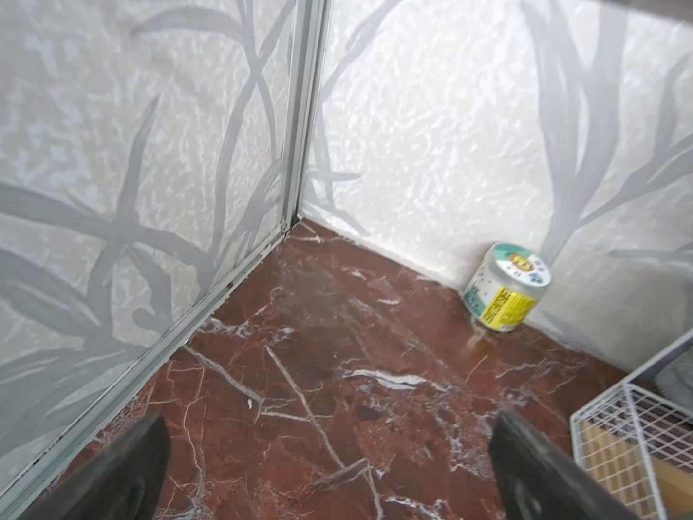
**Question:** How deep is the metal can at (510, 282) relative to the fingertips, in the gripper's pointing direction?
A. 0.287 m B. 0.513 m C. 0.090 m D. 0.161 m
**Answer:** A.

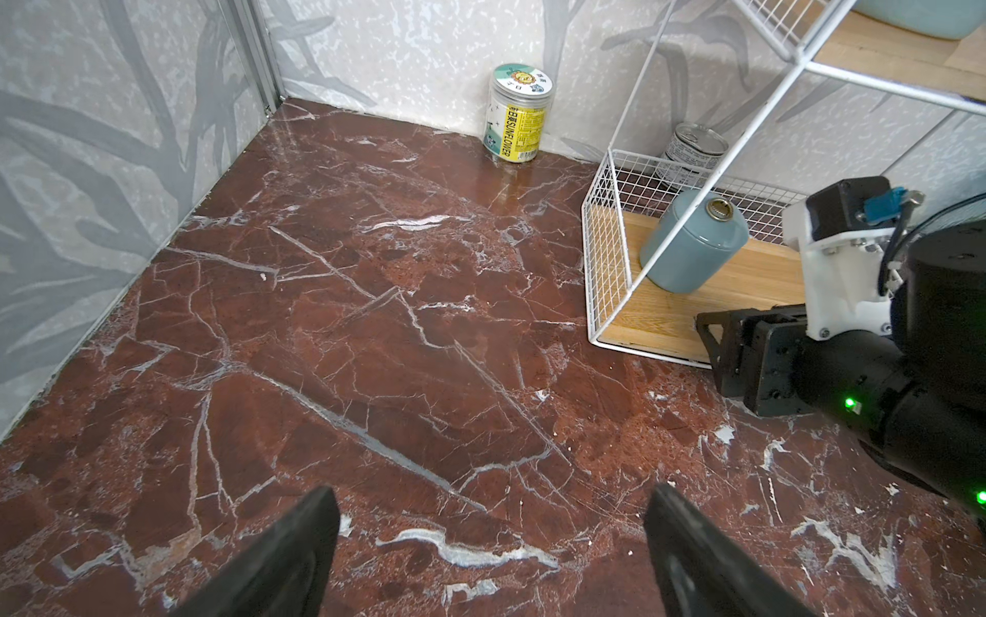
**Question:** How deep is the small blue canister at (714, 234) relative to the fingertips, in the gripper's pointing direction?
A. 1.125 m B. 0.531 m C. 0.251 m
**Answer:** C.

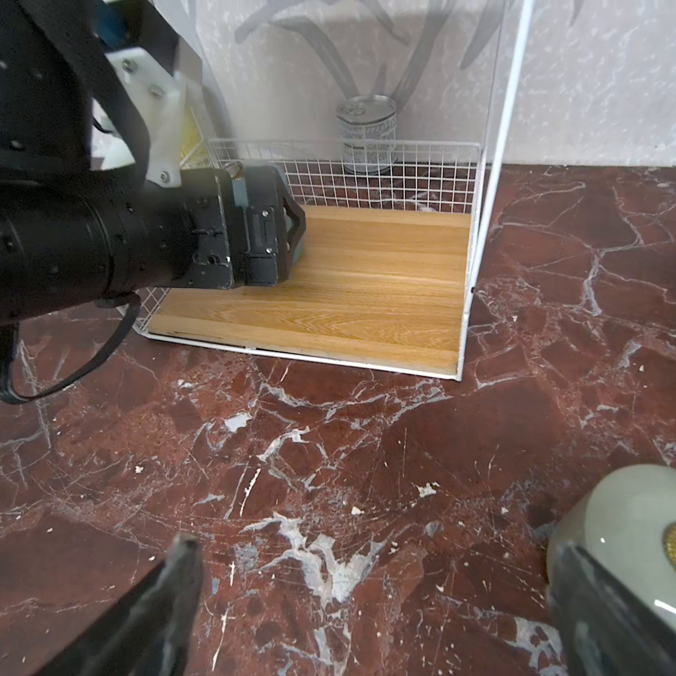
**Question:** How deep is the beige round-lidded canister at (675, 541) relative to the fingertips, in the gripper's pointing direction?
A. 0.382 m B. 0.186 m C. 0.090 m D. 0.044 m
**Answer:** D.

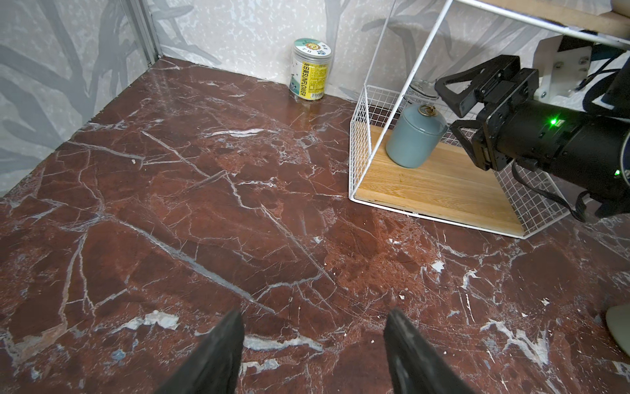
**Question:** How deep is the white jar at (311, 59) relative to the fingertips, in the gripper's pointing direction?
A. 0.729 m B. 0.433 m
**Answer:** B.

